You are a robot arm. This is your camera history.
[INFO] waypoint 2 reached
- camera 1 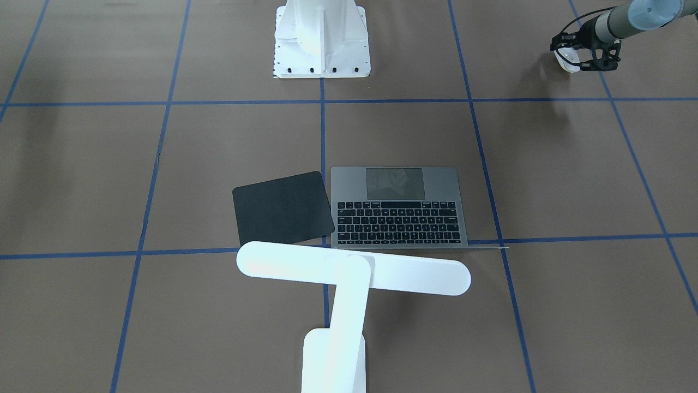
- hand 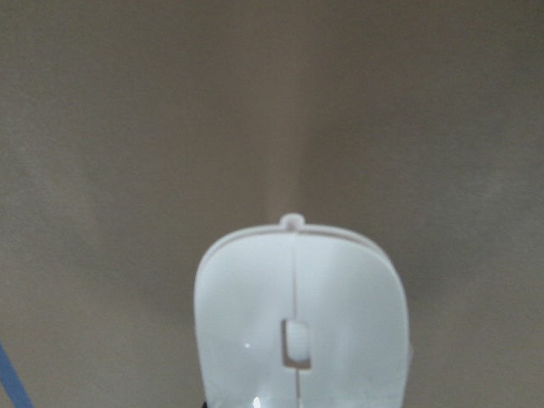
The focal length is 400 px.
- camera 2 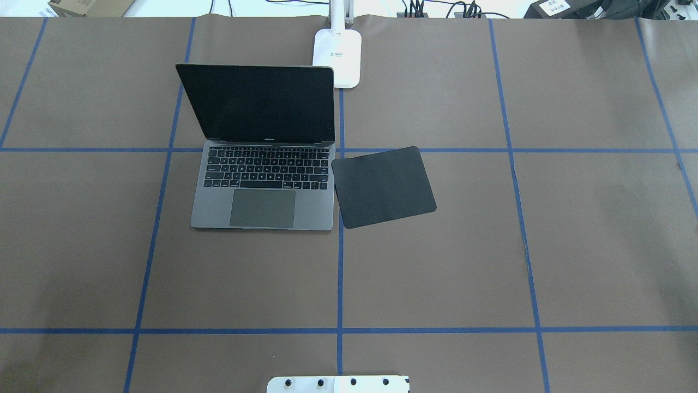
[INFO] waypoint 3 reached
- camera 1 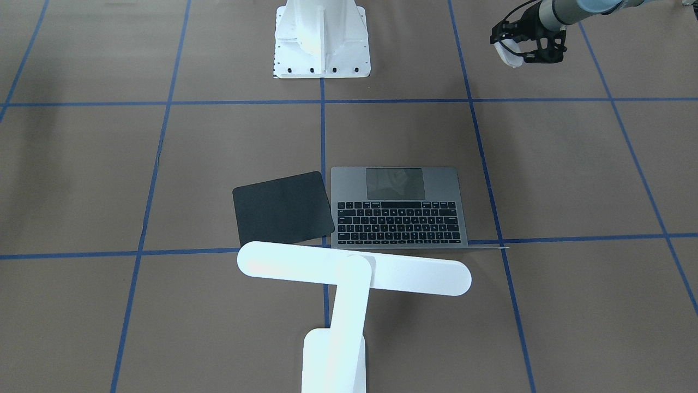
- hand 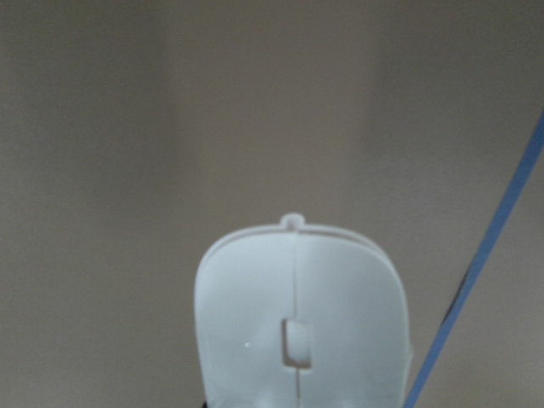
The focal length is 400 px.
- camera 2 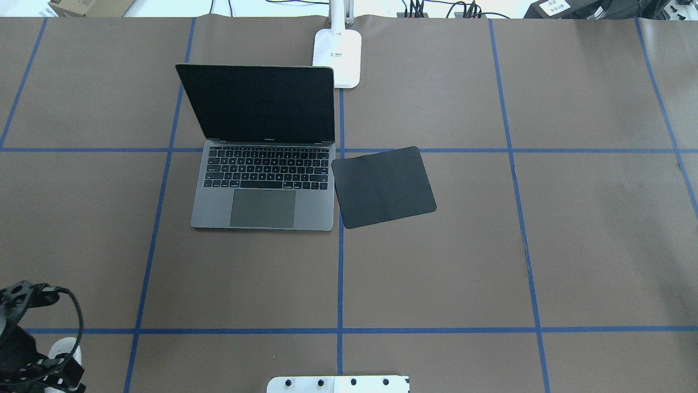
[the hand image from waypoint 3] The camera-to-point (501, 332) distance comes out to 30.6 centimetres.
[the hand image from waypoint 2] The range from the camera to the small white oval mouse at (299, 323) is 14.2 centimetres.
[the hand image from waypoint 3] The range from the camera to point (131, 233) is 23.2 centimetres.
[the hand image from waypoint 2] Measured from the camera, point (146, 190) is 13.8 centimetres away.
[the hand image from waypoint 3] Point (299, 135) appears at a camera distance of 21.2 centimetres.
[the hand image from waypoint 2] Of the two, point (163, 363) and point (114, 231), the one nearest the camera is point (114, 231).
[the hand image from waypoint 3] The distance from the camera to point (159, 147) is 20.7 centimetres.
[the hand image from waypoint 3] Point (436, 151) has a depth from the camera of 22.2 centimetres.
